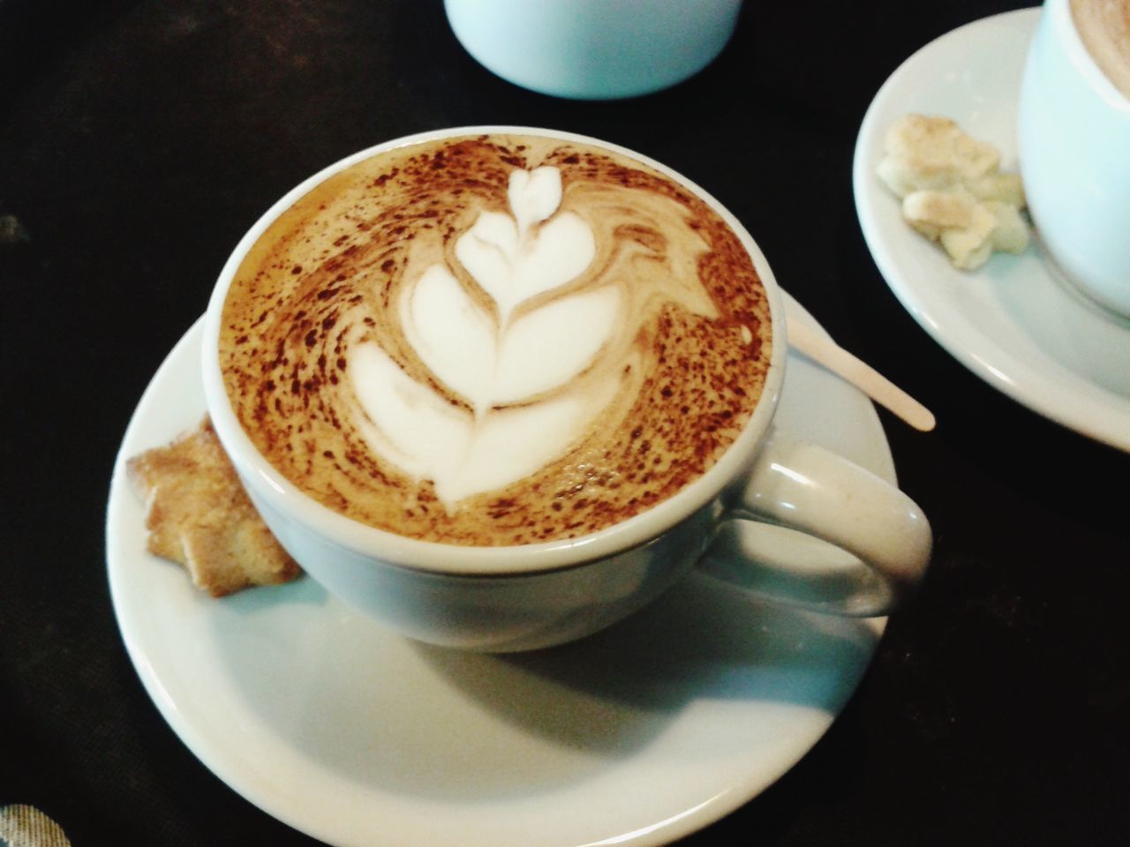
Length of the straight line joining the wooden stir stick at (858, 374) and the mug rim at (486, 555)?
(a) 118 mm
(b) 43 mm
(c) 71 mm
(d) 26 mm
(a)
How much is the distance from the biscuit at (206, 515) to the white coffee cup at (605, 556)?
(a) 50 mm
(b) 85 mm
(b)
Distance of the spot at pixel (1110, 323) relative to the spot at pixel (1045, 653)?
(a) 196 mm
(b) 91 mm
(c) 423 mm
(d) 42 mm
(b)
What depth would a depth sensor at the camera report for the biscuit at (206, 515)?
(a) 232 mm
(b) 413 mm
(a)
